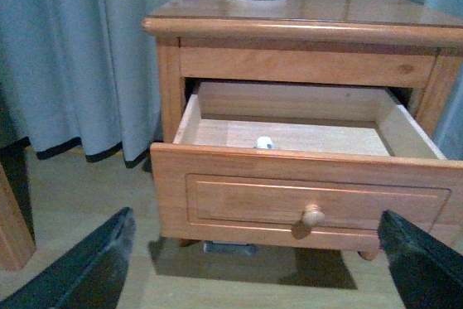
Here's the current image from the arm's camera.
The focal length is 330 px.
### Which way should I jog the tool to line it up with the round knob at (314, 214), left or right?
right

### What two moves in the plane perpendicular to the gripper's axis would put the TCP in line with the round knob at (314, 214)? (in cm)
right: 9.4 centimetres, then down: 18.3 centimetres

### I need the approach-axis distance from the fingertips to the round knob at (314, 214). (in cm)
~21.6 centimetres

